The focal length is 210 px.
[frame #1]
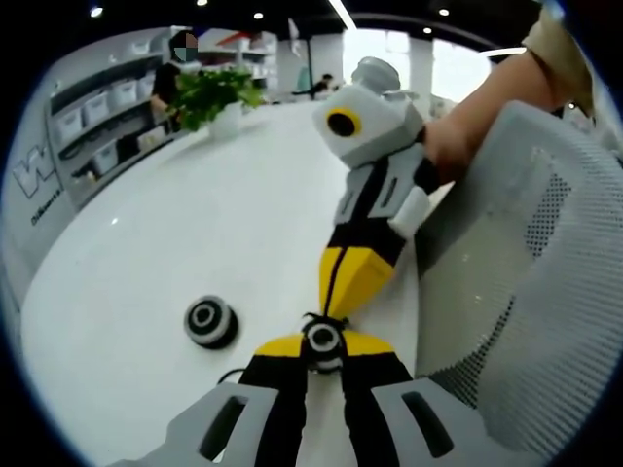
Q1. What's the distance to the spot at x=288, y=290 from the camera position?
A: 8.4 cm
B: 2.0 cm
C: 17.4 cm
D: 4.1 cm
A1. C: 17.4 cm

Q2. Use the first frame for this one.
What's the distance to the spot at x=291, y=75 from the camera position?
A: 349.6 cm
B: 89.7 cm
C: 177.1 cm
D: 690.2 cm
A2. A: 349.6 cm

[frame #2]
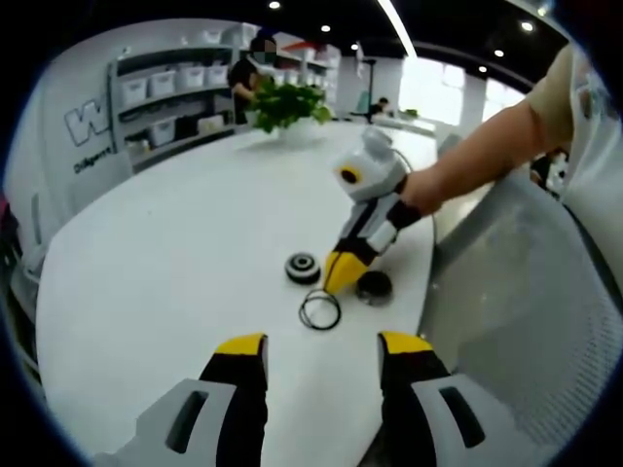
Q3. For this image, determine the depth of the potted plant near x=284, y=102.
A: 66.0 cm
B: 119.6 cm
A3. A: 66.0 cm

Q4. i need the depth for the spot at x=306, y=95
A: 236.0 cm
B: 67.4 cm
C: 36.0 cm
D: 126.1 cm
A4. B: 67.4 cm

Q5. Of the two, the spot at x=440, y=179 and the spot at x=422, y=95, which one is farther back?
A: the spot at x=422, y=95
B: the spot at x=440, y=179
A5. A: the spot at x=422, y=95

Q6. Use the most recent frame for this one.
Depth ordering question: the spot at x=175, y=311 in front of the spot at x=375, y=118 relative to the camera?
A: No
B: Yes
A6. B: Yes

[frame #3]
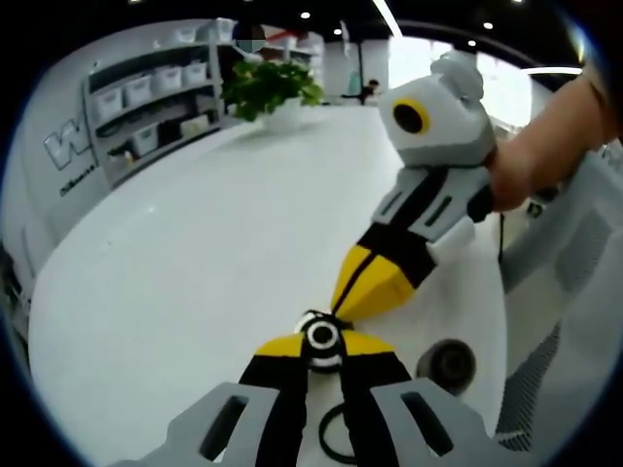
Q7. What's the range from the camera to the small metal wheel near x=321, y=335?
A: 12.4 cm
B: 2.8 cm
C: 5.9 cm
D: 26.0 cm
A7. A: 12.4 cm

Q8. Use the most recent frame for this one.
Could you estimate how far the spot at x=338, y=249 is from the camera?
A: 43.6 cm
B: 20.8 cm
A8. B: 20.8 cm

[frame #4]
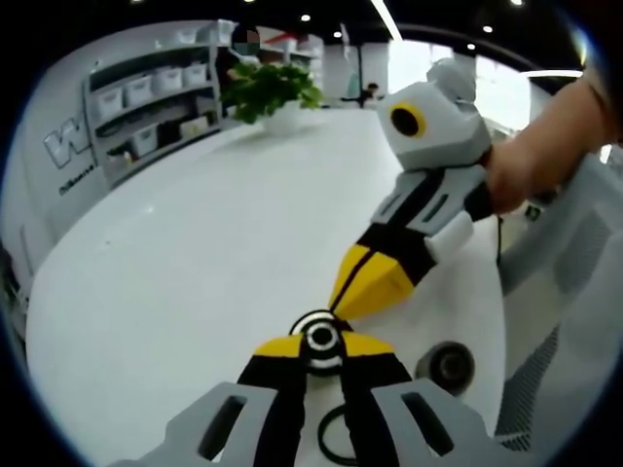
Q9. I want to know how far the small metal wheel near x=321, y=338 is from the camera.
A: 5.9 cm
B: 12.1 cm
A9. B: 12.1 cm

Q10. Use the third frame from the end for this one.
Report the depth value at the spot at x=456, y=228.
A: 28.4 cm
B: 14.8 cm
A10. A: 28.4 cm

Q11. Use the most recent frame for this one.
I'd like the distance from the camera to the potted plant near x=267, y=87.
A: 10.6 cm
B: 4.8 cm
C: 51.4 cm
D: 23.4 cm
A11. C: 51.4 cm

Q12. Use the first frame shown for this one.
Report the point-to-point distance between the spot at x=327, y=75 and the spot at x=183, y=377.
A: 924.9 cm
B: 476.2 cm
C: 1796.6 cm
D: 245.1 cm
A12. B: 476.2 cm

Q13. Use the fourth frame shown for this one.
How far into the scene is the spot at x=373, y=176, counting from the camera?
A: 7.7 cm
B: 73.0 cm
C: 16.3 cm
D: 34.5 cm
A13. D: 34.5 cm

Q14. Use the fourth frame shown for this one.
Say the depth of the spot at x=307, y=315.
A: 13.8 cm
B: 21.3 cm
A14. A: 13.8 cm

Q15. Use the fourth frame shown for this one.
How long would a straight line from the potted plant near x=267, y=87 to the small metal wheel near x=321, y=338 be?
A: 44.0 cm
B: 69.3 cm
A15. B: 69.3 cm

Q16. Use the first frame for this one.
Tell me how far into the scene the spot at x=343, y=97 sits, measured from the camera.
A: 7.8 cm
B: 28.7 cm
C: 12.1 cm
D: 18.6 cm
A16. C: 12.1 cm

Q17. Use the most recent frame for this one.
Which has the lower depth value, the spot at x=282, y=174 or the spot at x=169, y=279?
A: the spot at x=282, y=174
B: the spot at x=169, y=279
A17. B: the spot at x=169, y=279

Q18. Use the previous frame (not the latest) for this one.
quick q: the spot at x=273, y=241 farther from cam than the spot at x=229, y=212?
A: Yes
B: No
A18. B: No

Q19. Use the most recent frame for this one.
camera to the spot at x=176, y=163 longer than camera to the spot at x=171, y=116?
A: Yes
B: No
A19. B: No

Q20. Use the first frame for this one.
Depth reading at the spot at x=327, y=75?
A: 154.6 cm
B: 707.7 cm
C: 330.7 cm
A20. C: 330.7 cm

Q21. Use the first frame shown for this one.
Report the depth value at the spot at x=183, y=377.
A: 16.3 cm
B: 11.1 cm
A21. B: 11.1 cm

